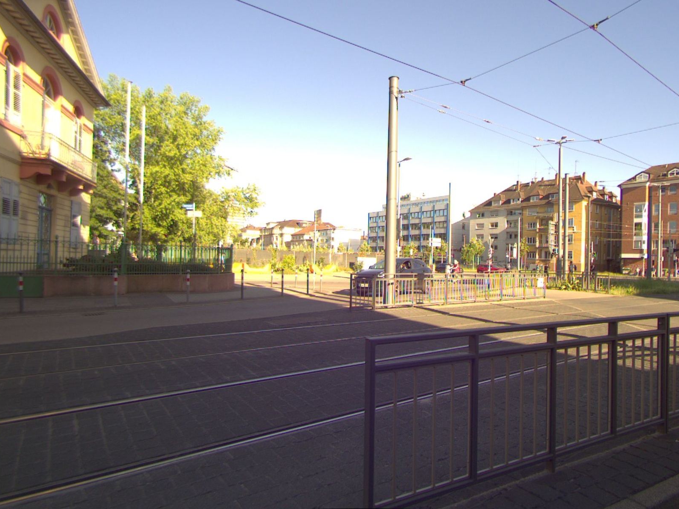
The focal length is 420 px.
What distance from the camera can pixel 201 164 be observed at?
50.7m

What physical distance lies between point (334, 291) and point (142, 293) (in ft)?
23.4

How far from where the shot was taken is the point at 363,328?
809cm

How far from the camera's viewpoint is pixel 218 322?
840cm

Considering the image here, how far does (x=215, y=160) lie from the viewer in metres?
60.4

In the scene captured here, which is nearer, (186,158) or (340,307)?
(340,307)

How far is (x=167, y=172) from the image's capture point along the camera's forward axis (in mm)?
50020

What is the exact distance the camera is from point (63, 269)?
13818 millimetres

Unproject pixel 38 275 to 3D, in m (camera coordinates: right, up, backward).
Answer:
(-9.26, -0.63, -13.49)

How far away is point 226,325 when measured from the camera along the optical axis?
8126mm

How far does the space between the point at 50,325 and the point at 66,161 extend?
1363 centimetres

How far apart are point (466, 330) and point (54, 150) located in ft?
59.8

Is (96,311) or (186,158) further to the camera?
(186,158)

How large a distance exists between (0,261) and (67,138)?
26.5 ft

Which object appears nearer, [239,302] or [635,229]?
[239,302]

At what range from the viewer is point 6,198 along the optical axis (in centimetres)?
1438

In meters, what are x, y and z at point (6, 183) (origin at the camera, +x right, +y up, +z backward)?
(-10.86, 2.25, -14.38)

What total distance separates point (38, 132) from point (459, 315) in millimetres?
15559

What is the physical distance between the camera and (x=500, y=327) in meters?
8.32

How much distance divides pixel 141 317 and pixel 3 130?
9.33 metres

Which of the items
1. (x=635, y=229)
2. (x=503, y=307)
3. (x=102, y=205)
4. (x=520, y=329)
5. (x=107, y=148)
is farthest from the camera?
(x=635, y=229)

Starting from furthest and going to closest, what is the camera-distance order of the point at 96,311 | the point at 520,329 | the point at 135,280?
the point at 135,280 → the point at 96,311 → the point at 520,329

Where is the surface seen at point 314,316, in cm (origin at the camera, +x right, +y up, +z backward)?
(-55, -137, -962)
